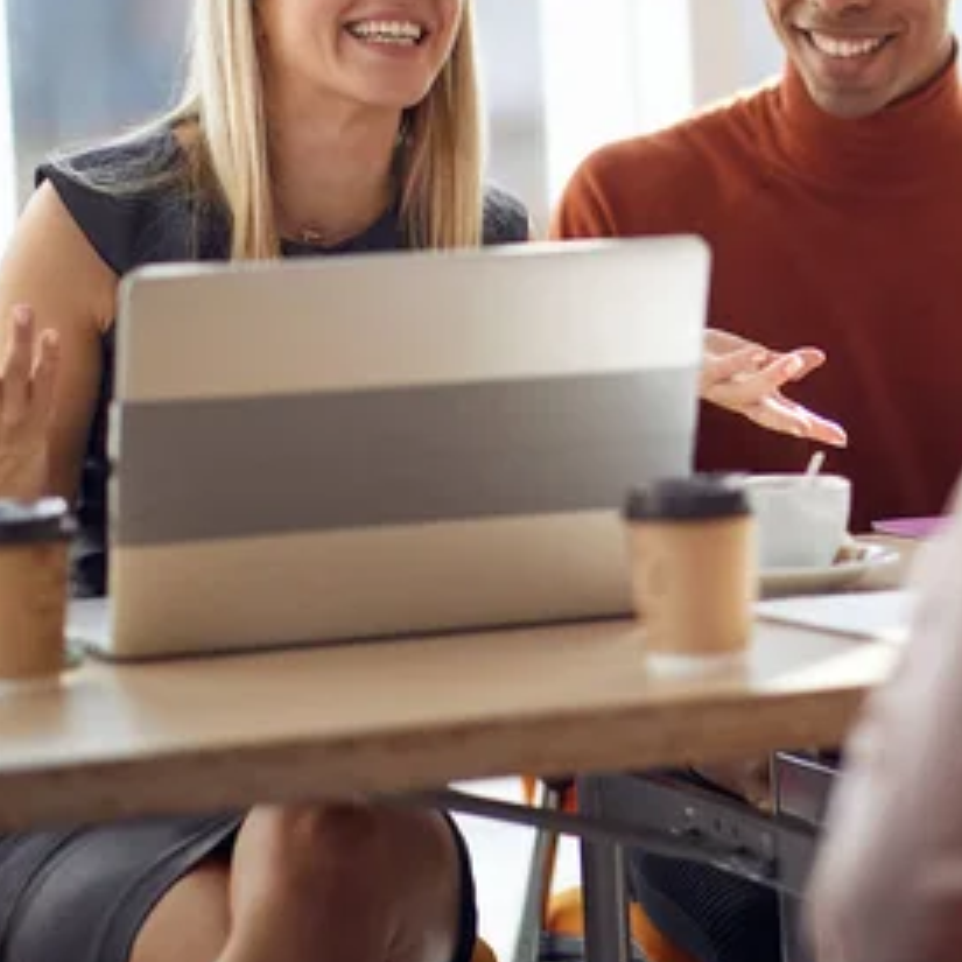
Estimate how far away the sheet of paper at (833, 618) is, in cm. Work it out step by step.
Opposite edges: (754, 614), (910, 614)
Actual size ≈ 10.0 cm
Size in pixels = 910 − 754 = 156 px
Focal length ≈ 2960 px
Depth = focal length × actual size / size in pixels = 2960 × 10.0 / 156 = 189.7 cm
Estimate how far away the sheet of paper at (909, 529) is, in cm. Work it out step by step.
Opposite edges: (872, 529), (944, 525)
Actual size ≈ 5.7 cm
Size in pixels = √((944 − 872)² + (529 − 525)²) = 72 px
Depth = focal length × actual size / size in pixels = 2960 × 5.7 / 72 = 234.3 cm
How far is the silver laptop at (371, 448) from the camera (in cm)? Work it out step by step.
Opposite edges: (108, 453), (697, 416)
Actual size ≈ 35.8 cm
Size in pixels = √((697 − 108)² + (453 − 416)²) = 590 px
Depth = focal length × actual size / size in pixels = 2960 × 35.8 / 590 = 179.6 cm
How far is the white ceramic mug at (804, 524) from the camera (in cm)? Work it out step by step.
Opposite edges: (746, 487), (851, 487)
Actual size ≈ 7.4 cm
Size in pixels = 851 − 746 = 105 px
Depth = focal length × actual size / size in pixels = 2960 × 7.4 / 105 = 208.6 cm
